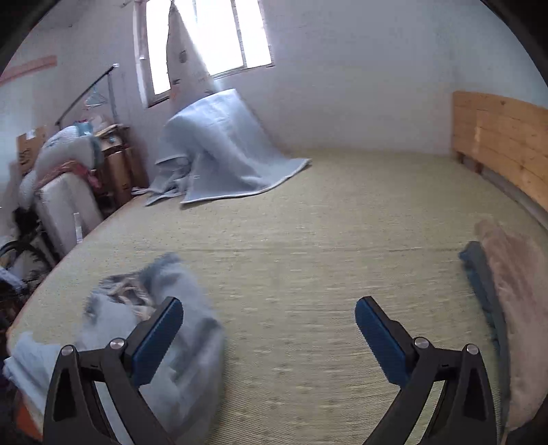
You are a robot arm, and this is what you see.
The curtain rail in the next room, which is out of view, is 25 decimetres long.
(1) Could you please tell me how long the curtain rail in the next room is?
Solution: 25 decimetres
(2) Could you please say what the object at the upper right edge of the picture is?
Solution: A wooden headboard
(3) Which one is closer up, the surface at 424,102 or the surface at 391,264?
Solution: The surface at 391,264, I think.
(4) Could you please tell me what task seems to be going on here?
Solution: Tidying or folding bedding
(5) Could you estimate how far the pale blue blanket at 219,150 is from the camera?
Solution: The pale blue blanket at 219,150 sits about 32.7 inches away.
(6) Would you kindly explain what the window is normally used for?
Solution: It lets daylight and fresh air into the room.
